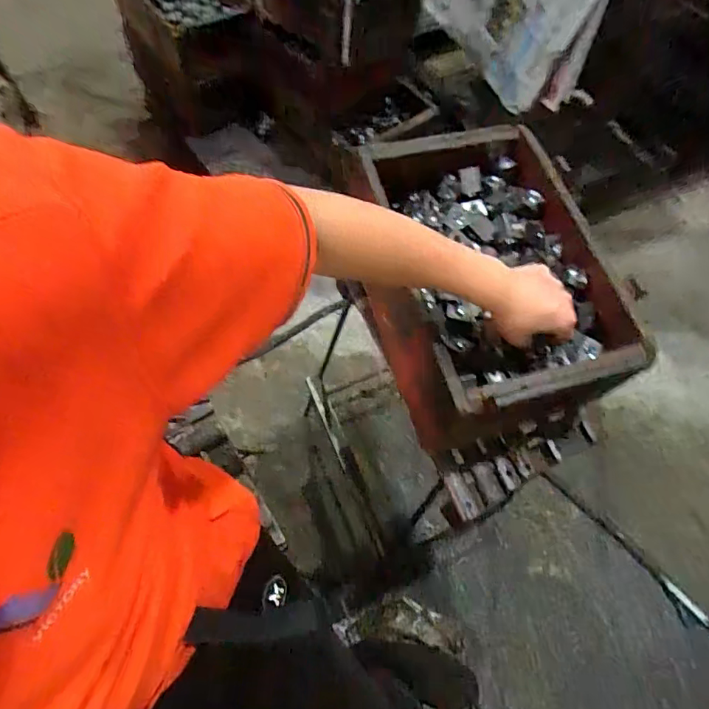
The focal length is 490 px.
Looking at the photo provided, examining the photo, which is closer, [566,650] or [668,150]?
[566,650]

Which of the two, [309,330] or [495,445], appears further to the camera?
[309,330]

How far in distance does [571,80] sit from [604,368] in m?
1.227

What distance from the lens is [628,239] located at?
1.759 m

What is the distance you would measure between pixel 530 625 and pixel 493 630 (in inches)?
3.69

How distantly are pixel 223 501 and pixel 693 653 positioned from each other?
1241 mm

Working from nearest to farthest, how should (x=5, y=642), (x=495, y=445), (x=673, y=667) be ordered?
(x=5, y=642) → (x=495, y=445) → (x=673, y=667)

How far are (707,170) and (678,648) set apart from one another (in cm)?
138.0

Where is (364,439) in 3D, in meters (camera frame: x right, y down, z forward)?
(0.025, 0.226, 1.318)

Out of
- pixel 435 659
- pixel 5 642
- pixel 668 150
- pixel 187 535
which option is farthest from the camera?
pixel 668 150

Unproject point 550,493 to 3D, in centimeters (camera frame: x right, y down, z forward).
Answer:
(51.4, 36.6, 131.5)

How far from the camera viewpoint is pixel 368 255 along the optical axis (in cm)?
41.0

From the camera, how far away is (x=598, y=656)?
1.192 metres

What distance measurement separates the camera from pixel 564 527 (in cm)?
129.6

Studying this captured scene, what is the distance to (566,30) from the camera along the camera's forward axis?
4.158 ft

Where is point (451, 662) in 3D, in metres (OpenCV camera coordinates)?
(0.181, 0.579, 0.937)

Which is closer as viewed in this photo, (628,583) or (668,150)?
(628,583)

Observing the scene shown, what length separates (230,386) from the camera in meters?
1.392

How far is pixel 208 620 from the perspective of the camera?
0.460 meters

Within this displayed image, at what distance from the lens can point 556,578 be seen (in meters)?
1.261

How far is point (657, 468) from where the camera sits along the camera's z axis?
1399 mm

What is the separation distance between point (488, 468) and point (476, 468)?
14 mm

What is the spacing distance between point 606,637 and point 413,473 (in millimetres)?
594
